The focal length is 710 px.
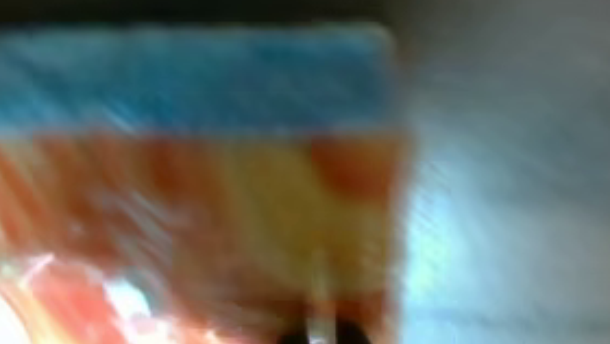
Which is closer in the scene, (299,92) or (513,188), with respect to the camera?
(299,92)

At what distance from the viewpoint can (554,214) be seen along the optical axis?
0.371 feet

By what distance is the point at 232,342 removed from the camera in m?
0.10

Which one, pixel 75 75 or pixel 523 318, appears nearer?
pixel 75 75

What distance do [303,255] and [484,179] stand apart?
0.118ft

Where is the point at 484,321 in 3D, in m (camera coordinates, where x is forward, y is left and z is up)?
(0.125, -0.032, -0.026)

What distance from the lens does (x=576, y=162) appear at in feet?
0.35

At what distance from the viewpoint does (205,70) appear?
0.09 metres

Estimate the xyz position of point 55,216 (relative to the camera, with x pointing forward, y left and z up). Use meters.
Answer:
(0.088, 0.031, -0.005)

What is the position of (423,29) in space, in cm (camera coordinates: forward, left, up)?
(9.8, -1.7, 2.0)

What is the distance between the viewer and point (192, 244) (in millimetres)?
89

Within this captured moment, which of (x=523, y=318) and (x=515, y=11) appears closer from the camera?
(x=515, y=11)

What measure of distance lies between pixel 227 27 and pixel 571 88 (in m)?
0.05

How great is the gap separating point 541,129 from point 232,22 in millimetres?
48

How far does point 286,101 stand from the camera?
0.09 m

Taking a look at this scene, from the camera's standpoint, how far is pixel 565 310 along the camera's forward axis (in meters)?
0.12

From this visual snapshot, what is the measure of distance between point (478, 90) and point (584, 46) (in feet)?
0.05

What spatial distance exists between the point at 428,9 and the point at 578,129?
30 mm

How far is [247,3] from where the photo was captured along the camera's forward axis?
9.7 cm

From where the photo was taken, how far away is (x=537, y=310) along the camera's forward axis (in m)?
0.12
